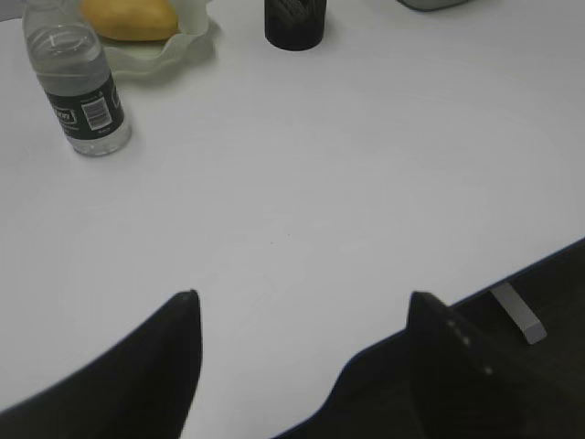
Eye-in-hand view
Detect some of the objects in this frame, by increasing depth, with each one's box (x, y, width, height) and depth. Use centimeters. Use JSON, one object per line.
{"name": "clear plastic water bottle", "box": [23, 0, 108, 156], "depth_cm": 37.5}
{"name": "black cylindrical container", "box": [265, 0, 61, 50], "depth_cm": 55.1}
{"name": "gray object", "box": [491, 283, 56, 62], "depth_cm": 106.4}

